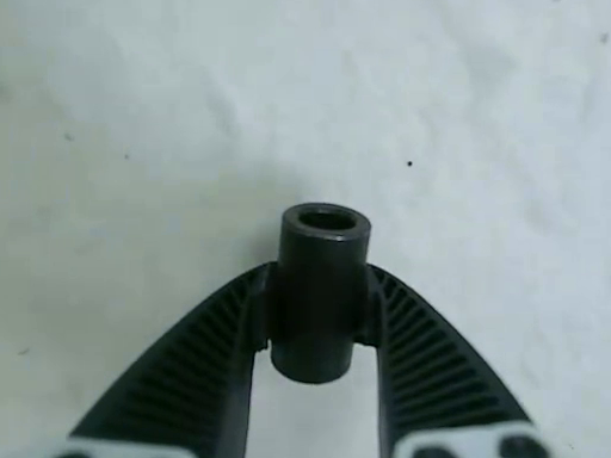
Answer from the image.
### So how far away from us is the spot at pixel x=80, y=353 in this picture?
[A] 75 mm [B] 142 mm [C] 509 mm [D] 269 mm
B

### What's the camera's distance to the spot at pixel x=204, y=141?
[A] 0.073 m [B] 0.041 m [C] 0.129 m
C

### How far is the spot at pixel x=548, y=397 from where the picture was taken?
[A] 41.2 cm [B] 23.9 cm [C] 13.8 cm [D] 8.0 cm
C

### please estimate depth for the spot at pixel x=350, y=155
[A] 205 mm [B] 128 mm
B

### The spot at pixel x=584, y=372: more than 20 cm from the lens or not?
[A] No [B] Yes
A

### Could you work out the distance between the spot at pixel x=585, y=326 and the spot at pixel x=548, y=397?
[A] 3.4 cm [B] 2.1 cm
B

